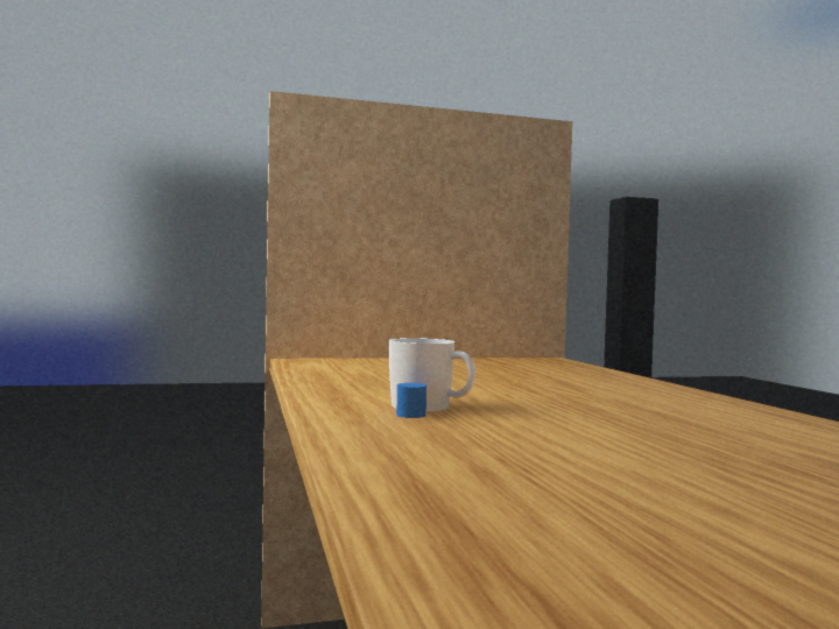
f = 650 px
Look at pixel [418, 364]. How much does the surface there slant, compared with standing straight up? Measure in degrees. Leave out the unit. 2
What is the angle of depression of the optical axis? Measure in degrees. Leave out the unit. 2
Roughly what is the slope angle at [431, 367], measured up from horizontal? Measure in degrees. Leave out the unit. 87
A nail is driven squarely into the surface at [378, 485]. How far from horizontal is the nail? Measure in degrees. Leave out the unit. 90
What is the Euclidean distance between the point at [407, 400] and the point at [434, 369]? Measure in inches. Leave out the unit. 3
